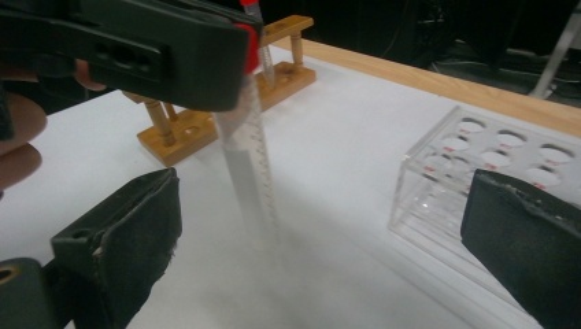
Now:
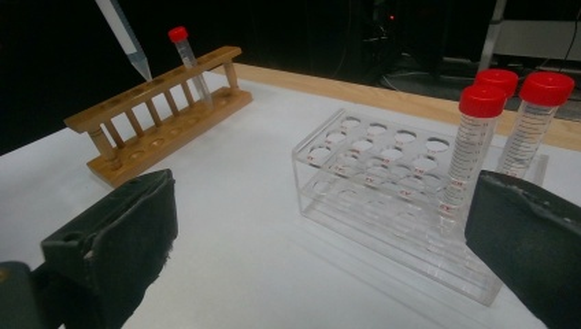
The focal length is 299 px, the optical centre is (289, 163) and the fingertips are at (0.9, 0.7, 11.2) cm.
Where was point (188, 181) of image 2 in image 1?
[248, 168]
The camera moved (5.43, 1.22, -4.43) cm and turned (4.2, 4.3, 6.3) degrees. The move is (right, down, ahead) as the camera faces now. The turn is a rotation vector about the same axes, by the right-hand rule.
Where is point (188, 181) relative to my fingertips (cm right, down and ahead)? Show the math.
Same point in image 1: (248, 168)
Lens distortion: small
Corrected for the turn = (248, 168) rotated by (-4.2, -4.3, -6.3) degrees = (227, 196)
Shift in x = 227 − 188 = 39 px
Pixels from centre = 227 − 289 = -62 px
Depth = (focal length × move right − pixels from centre × move ahead) / shift = (299 × 5.43 − (-62) × (-4.43)) / 39 = (1623.57 − 274.66) / 39 = 1348.91 / 39 = 34.6 cm
Right of the camera = (x − centre x) × depth / focal length = (188 − 289) × 34.6 / 299 = -11.7 cm
Down from the camera = (y − centre y) × depth / focal length = (181 − 163) × 34.6 / 299 = 2.1 cm
Offset = (right, down, depth) − fingertips = (-11.7, 2.1, 34.6) − (0.9, 0.7, 11.2) = (-12.6, 1.4, 23.4) cm
If I closed now, would that point be between the fingertips? no
